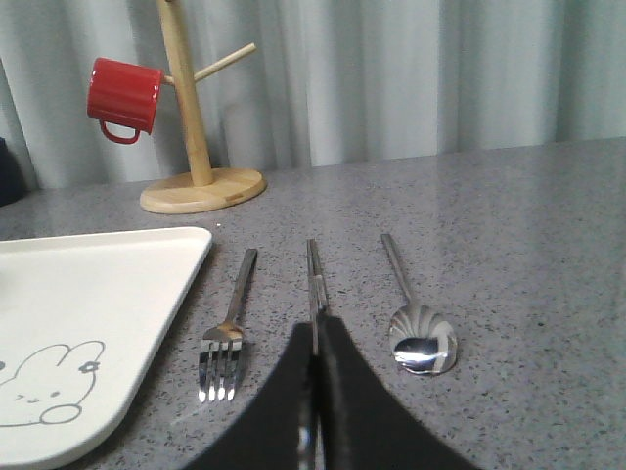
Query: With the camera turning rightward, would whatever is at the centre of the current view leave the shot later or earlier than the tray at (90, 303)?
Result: later
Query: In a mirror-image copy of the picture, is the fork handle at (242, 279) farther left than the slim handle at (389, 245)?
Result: no
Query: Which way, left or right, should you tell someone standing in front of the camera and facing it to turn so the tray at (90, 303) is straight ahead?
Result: right
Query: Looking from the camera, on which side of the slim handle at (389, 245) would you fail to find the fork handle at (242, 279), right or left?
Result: right
